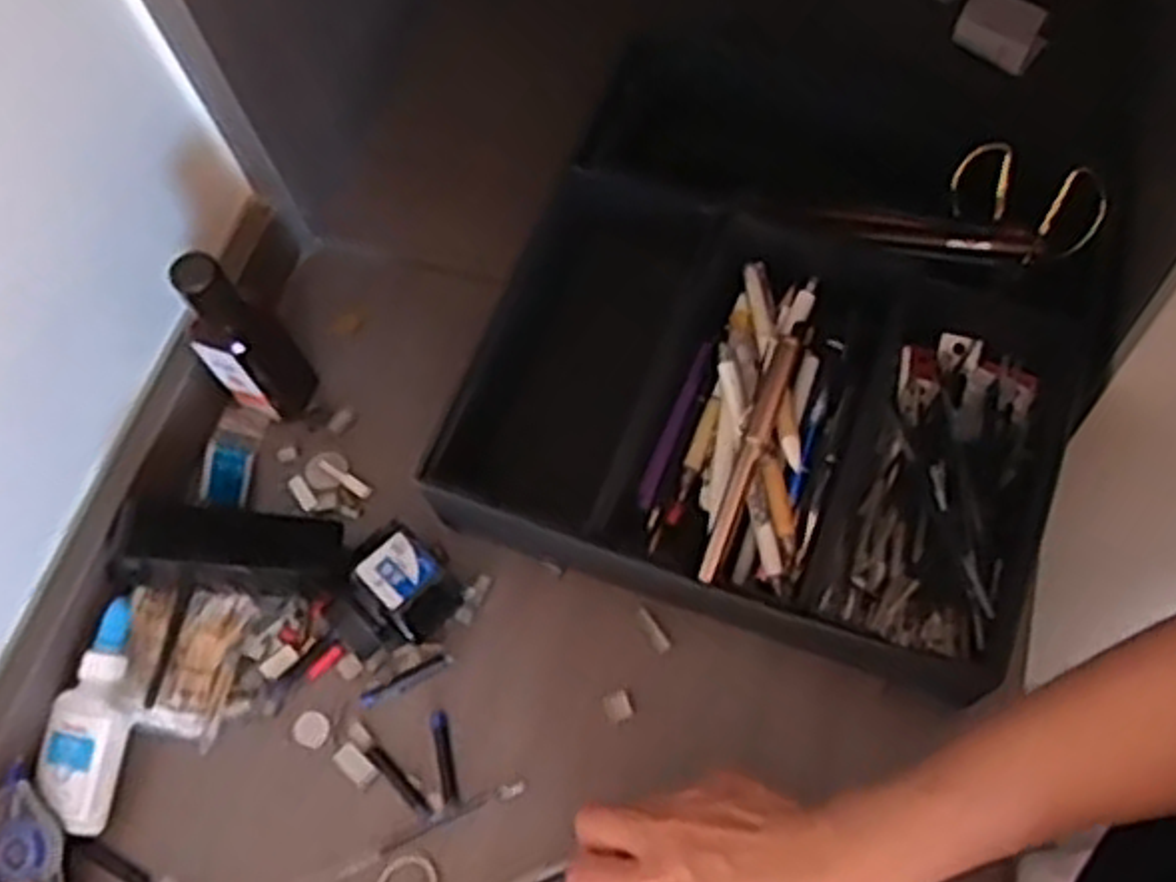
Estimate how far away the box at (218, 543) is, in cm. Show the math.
Opposite edges: (118, 537), (350, 562)
True span ≈ 12.2 cm
Apparent span = √((350 − 118)² + (562 − 537)²) = 233 px
Focal length ≈ 1160 px
Distance from the camera = focal length × true span / apparent span = 1160 × 12.2 / 233 = 60.7 cm
